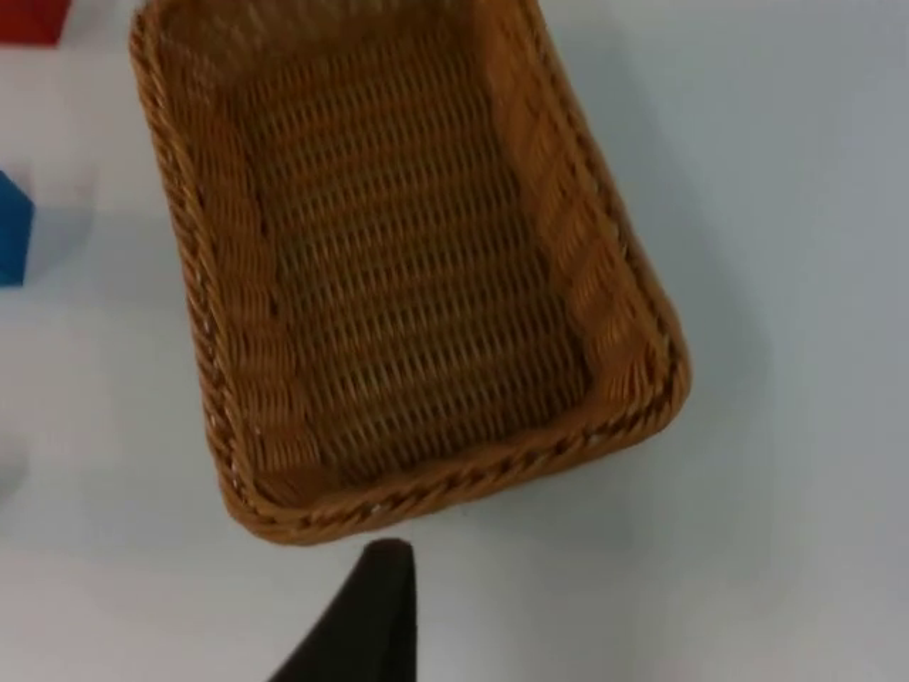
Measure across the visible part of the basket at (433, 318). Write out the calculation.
Actual span ≈ 18.9 cm
Edges: (185, 281), (617, 195)
Apparent span = √((617 - 185)² + (281 - 195)²) = 440 px
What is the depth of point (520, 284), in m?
0.418
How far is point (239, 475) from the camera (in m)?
0.340
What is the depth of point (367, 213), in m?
0.435
